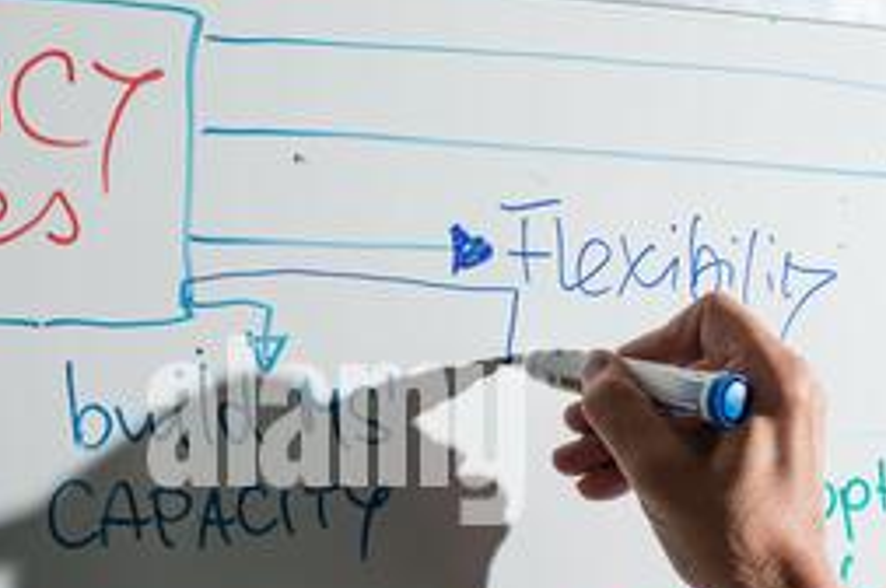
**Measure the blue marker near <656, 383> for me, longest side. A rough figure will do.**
around 12 centimetres

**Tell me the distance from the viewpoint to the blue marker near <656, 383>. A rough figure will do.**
around 86 centimetres

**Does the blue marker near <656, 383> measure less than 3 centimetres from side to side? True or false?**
true

